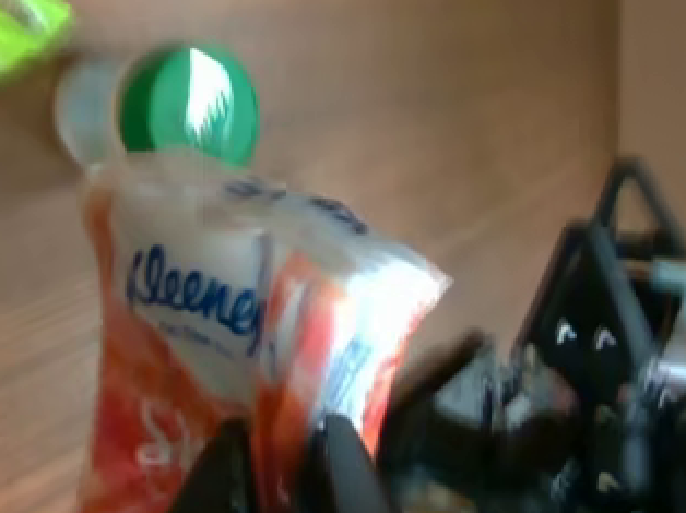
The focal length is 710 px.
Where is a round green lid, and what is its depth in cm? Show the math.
Pixel: (191, 94)
Edges: (124, 91), (256, 110)
Apparent size = √((256 - 124)² + (110 - 91)²) = 133 px
Real size ≈ 6.2 cm
Distance from the camera = focal length × real size / apparent size = 710 × 6.2 / 133 = 33.1 cm
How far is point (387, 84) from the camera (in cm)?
54.2
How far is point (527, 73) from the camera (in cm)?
70.6
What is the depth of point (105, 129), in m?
0.318
